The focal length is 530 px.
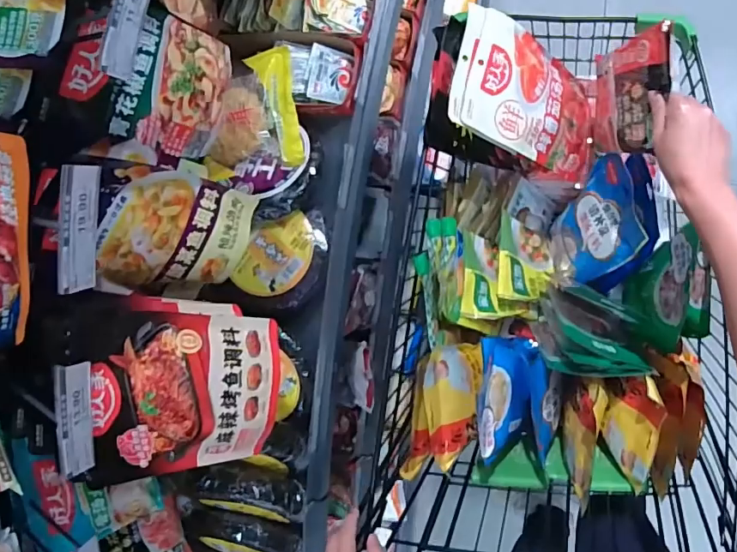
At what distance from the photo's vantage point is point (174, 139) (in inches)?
24.76

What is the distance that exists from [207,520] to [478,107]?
0.81m

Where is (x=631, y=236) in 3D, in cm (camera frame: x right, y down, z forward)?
(35.6, -5.2, 65.3)

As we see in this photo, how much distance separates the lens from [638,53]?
510 mm

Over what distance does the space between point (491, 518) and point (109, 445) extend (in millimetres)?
1059

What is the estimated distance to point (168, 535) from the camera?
0.75m

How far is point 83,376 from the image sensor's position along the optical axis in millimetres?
412

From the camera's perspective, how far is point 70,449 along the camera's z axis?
1.291 ft

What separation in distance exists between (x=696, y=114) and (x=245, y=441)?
2.038 feet

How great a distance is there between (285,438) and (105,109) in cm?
56.4

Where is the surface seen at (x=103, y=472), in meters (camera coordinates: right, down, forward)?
(-0.283, 0.200, 0.470)

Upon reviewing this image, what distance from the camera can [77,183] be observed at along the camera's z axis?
373 millimetres

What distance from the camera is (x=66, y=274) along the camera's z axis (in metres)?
0.38

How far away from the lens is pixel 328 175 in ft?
2.79

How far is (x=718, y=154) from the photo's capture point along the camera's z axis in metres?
0.42

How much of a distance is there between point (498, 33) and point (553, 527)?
42.61 inches

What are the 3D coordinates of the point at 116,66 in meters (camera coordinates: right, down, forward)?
(-0.220, -0.167, 0.382)
